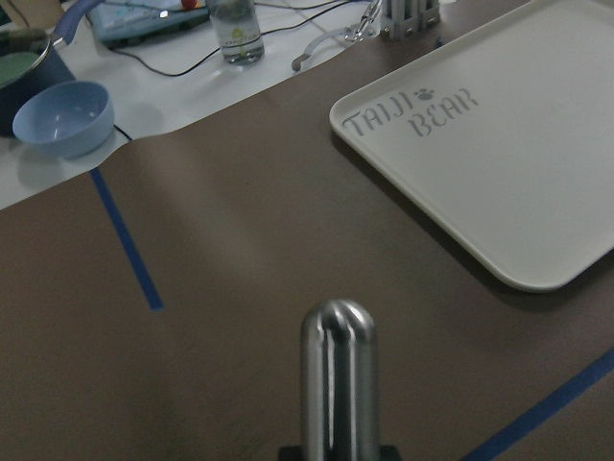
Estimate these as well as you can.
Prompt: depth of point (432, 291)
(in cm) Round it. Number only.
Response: 33

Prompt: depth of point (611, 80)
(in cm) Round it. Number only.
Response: 44

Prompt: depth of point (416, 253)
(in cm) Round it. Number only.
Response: 35

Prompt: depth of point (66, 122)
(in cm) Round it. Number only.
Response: 63

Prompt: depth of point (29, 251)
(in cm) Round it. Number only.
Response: 40

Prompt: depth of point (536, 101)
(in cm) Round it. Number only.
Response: 43

